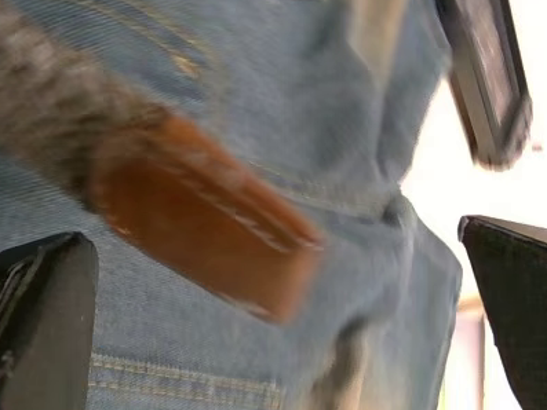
Of the surface at 436,373 and the surface at 117,215, the one nearer the lens is the surface at 117,215.
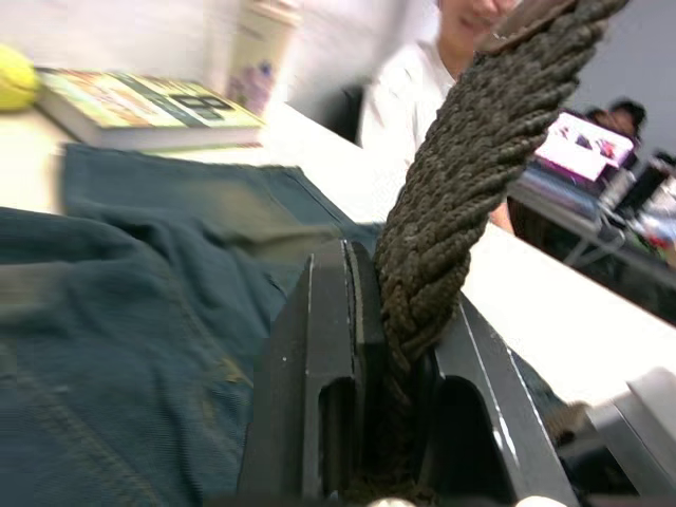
Of the surface at 115,158 and the surface at 319,254, the one nearer the lens is the surface at 319,254.
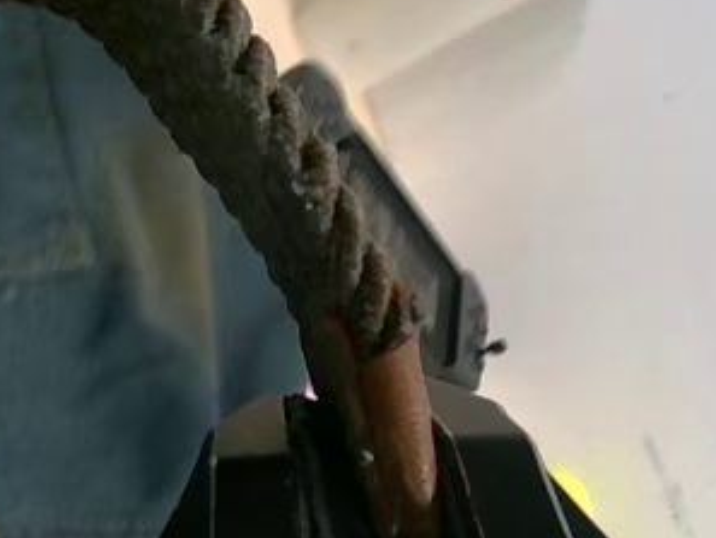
Of the surface at 25,379 and the surface at 661,341, the one nearer the lens is the surface at 25,379.
